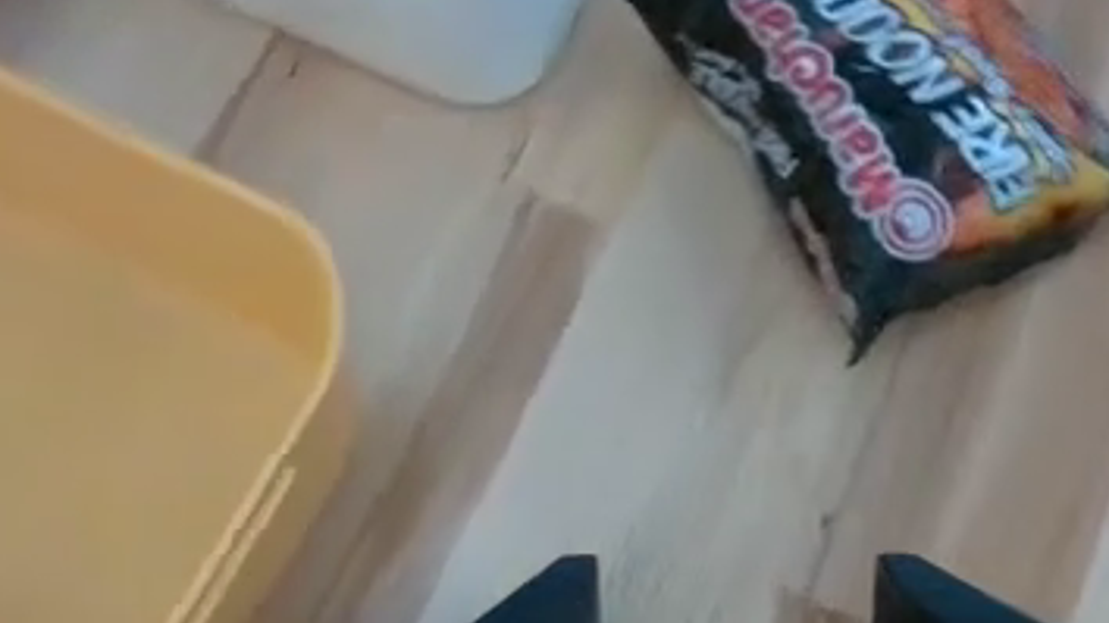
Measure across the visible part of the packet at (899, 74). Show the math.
Real span: about 9.5 cm
Edge pixels: (757, 164), (1011, 4)
Span in the image = sqrt((1011 - 757)^2 + (164 - 4)^2) = 300 px
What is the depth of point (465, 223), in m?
0.322
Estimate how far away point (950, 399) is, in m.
0.318
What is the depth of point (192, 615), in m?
0.221
